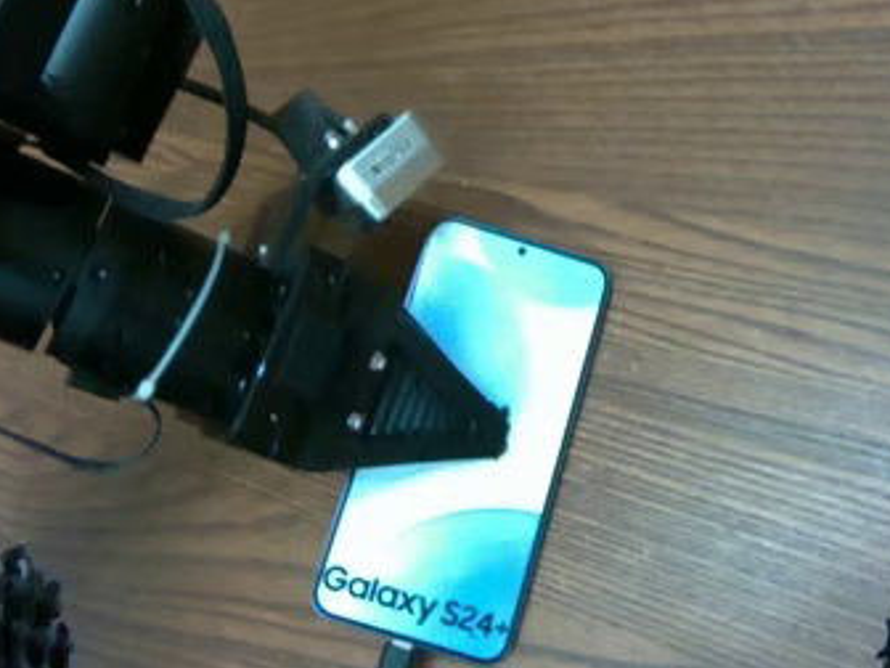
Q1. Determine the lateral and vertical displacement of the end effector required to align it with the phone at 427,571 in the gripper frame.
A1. left 26 mm, down 162 mm

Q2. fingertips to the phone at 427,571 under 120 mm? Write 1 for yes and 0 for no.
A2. 0

